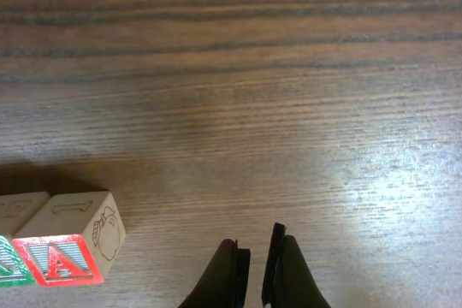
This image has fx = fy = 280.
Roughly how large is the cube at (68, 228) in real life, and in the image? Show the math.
Actual span ≈ 4.2 cm
Edges: (65, 194), (73, 284)
Span in pixels = sqrt((73 - 65)^2 + (284 - 194)^2) = 90 px
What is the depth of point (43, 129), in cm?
12.2
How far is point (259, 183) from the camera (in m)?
0.137
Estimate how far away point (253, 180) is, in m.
0.136
